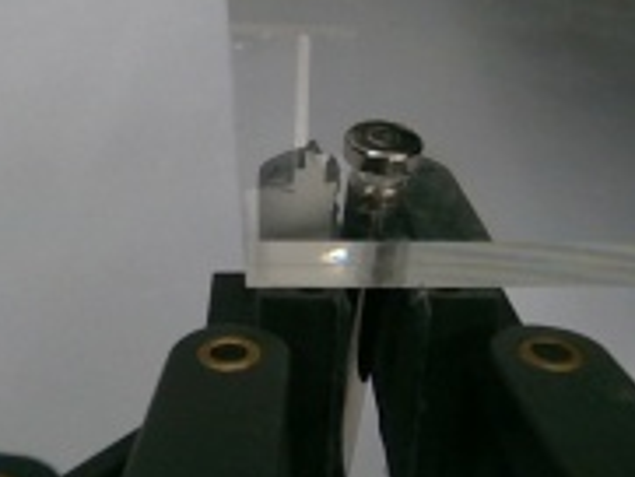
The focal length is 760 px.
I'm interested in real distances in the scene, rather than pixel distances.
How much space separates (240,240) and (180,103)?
4.4 cm

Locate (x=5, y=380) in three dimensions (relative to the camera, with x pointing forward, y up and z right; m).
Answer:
(0.137, -0.026, -0.057)

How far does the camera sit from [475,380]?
7.8 cm

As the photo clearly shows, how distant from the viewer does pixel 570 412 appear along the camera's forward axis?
0.216ft

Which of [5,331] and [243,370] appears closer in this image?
[243,370]

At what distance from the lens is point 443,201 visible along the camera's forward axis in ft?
0.295

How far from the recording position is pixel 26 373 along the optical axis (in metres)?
0.139

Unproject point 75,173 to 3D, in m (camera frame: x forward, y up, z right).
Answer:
(0.167, 0.015, -0.055)

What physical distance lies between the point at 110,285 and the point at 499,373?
3.91 inches

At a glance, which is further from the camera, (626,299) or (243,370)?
(626,299)

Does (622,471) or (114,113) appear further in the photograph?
(114,113)

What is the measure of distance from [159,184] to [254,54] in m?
0.046

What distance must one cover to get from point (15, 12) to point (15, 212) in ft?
0.227

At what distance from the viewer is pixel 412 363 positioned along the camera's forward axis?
3.15 inches

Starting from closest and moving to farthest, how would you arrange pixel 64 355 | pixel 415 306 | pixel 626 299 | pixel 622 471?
pixel 622 471 < pixel 415 306 < pixel 64 355 < pixel 626 299

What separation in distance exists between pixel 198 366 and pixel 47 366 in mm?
81

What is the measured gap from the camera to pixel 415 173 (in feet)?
0.295

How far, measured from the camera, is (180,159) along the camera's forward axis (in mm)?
174

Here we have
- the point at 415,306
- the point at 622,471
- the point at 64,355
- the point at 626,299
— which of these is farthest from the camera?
the point at 626,299

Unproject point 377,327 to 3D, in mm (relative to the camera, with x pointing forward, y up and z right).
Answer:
(89, -10, 7)

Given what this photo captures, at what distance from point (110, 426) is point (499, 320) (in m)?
0.081

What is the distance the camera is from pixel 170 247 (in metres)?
0.159

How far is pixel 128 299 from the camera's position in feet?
0.493
